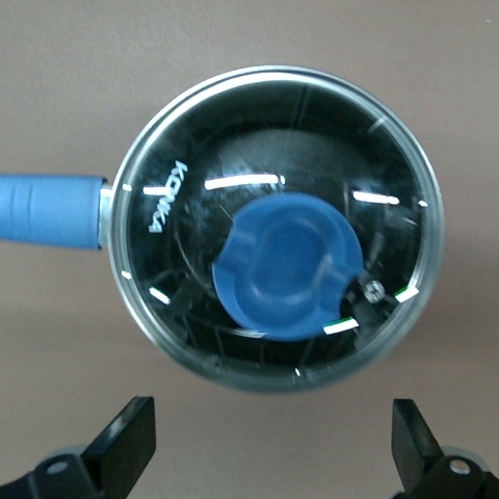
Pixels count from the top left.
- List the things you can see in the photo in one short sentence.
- There is a pan with a blue handle, a glass lid with a blue knob, two black gripper fingers and a plain brownish surface.
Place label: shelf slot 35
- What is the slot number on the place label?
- Slot 35
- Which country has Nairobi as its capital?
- Kenya
- how far in front of the tool tip is the lid @ [278, 146], along the approach
I need it in centimetres. Roughly is fine. Spell it out.
- Three centimetres
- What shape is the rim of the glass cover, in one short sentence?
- The rim of the glass cover is round.
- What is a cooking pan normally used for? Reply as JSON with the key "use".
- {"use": "cooking food on a stove"}
